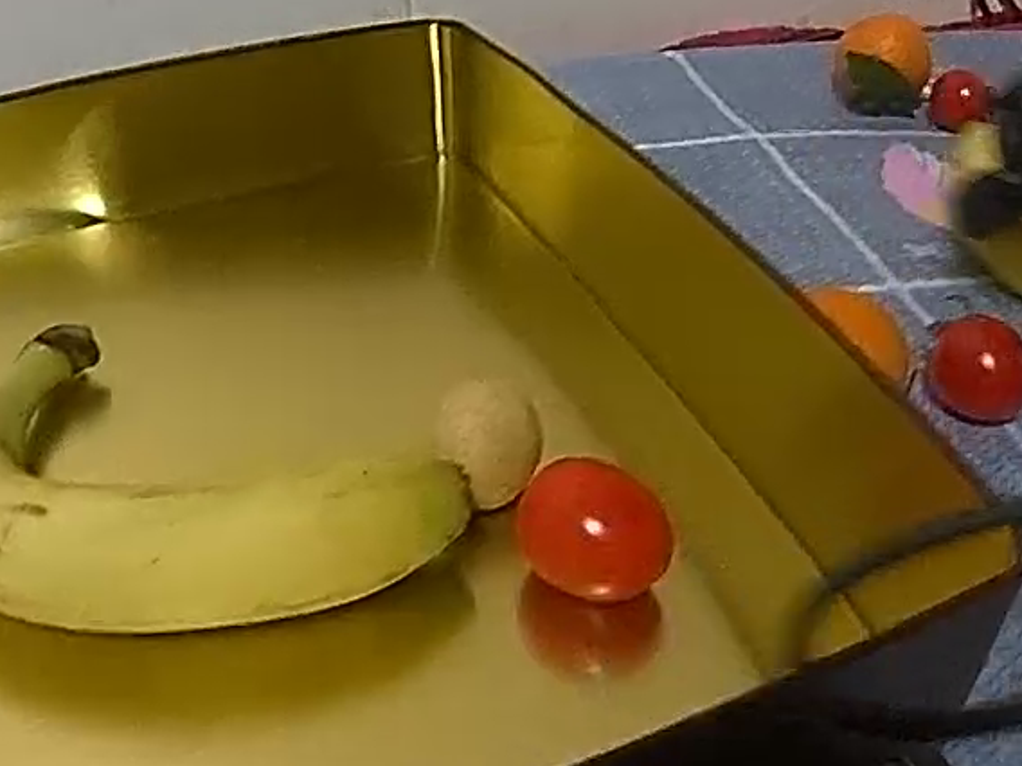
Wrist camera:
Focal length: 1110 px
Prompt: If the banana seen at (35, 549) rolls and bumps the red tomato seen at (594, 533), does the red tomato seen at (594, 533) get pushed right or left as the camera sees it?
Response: right

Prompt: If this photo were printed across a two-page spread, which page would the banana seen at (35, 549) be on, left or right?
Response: left

